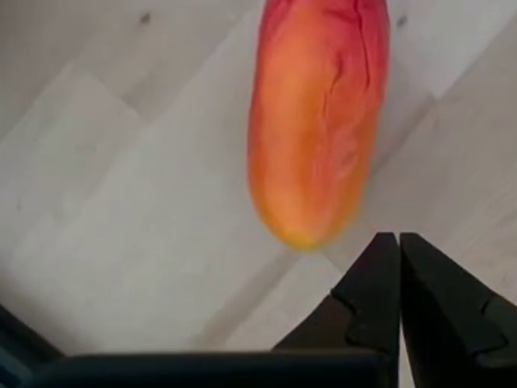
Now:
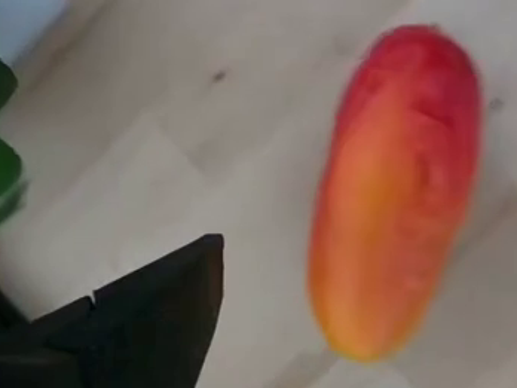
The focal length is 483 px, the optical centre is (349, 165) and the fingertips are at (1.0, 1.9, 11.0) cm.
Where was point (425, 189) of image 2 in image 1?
[345, 81]
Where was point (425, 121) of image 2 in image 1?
[339, 22]
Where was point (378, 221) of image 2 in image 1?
[308, 114]
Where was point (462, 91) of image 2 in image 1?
out of view
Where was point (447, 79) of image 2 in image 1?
out of view
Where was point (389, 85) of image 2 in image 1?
out of view
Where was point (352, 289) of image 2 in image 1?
[292, 180]
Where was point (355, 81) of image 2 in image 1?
out of view
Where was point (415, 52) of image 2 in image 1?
out of view
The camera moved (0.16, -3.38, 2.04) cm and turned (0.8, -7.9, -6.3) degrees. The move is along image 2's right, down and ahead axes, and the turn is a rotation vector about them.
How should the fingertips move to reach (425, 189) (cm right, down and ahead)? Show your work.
In image 1: (345, 81)
Lens distortion: small
Without the rotation = (345, 81) rotated by (-0.8, 7.9, 6.3) degrees = (421, 91)
Shift in y = 91 - 189 = -98 px
Pixels from centre = 91 - 165 = -74 px
Depth = (focal length · move down - pixels from centre · move ahead) / shift = (483 · (-3.38) - (-74) · 2.04) / (-98) = (-1632.54 - (-150.96)) / (-98) = -1481.58 / (-98) = 15.1 cm
Right of the camera = (x - centre x) · depth / focal length = (425 - 349) · 15.1 / 483 = 2.4 cm
Down from the camera = (y - centre y) · depth / focal length = (189 - 165) · 15.1 / 483 = 0.8 cm
From the fingertips = (right, down, depth) - fingertips = (2.4, 0.8, 15.1) - (1.0, 1.9, 11.0) = (1.4, -1.1, 4.1) cm
Between the fingers? no
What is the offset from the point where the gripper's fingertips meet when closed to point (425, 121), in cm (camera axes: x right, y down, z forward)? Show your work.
In image 1: (339, 22)
Lens distortion: small
Without the rotation = (339, 22) rotated by (-0.8, 7.9, 6.3) degrees = (421, 32)
Shift in y = 32 - 121 = -89 px
Pixels from centre = 32 - 165 = -133 px
Depth = (focal length · move down - pixels from centre · move ahead) / shift = (483 · (-3.38) - (-133) · 2.04) / (-89) = (-1632.54 - (-271.32)) / (-89) = -1361.22 / (-89) = 15.3 cm
Right of the camera = (x - centre x) · depth / focal length = (425 - 349) · 15.3 / 483 = 2.4 cm
Down from the camera = (y - centre y) · depth / focal length = (121 - 165) · 15.3 / 483 = -1.4 cm
From the fingertips = (right, down, depth) - fingertips = (2.4, -1.4, 15.3) - (1.0, 1.9, 11.0) = (1.4, -3.3, 4.3) cm
Between the fingers? no
